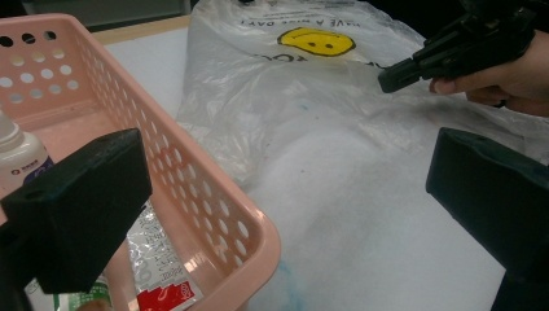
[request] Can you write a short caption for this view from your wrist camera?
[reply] A pink basket of small items sits beside a plastic bag on a white surface.
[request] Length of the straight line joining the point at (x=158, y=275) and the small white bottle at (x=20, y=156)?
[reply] 110 mm.
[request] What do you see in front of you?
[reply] I see a pink basket with holes in its sides holding a white bottle and some packaged items, next to a translucent plastic bag with a yellow smiley face, while a hand at the upper right holds a black device.
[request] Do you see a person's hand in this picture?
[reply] Yes, at the upper right.
